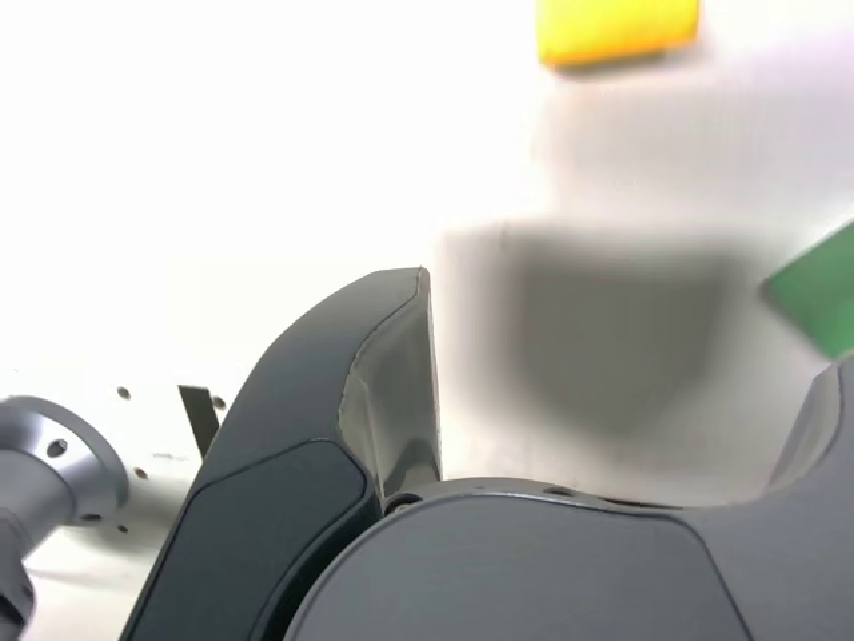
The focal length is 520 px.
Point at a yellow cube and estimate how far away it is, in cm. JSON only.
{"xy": [579, 32], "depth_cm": 16.4}
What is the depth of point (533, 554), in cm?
5.5
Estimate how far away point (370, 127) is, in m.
0.203
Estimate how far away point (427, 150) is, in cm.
20.2
